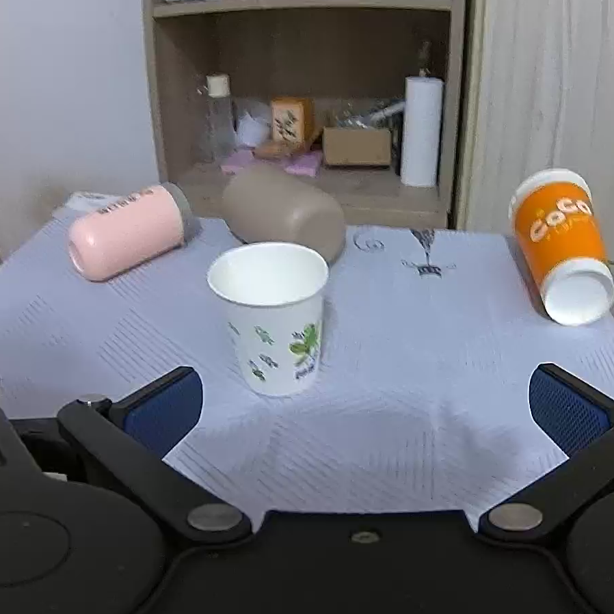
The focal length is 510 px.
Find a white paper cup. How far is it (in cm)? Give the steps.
Pixel: (269, 286)
Endpoints: (256, 391), (271, 243)
Span in pixels = √((271 - 256)² + (391 - 243)²) = 149 px
Physical span ≈ 9.6 cm
Depth = focal length · physical span / span in pixels = 510 · 9.6 / 149 = 32.9 cm
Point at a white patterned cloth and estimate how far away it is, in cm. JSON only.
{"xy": [413, 415], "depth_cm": 30.6}
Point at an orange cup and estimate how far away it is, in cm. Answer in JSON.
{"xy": [554, 223], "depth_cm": 40.7}
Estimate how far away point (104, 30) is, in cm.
102.9
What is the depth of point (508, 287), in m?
0.437
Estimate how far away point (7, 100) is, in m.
1.117
